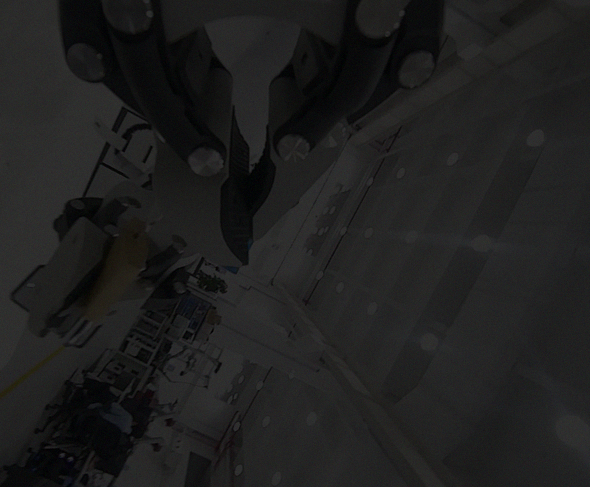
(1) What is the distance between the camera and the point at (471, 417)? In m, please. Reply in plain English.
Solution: Seen from the camera, the point at (471, 417) lies at a depth of 3.56 meters.
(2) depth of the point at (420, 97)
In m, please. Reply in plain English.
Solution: Measured from the camera, the point at (420, 97) is 6.59 meters away.
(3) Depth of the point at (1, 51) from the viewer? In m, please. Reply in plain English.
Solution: From the lens, the point at (1, 51) is about 0.27 meters away.
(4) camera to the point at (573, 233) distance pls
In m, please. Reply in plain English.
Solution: The range from the camera to the point at (573, 233) is 3.45 meters.
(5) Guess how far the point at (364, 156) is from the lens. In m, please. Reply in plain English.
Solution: Looking through the camera, the point at (364, 156) is about 7.53 meters away.
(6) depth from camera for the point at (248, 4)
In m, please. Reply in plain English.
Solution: The camera depth at the point at (248, 4) is 0.06 meters.
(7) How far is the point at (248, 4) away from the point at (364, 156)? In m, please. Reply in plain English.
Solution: The 3D distance between the point at (248, 4) and the point at (364, 156) comes to 7.84 meters.
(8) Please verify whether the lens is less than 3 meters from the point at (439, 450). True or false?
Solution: false
